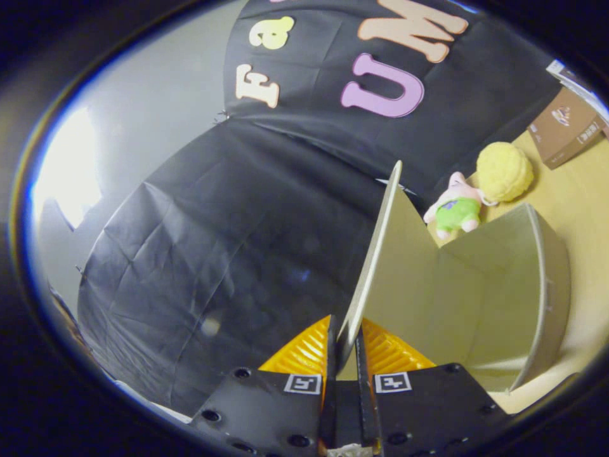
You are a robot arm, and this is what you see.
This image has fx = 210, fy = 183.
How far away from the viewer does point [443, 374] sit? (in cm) 4.8 cm.
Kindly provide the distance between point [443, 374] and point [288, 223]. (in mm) 771 mm.
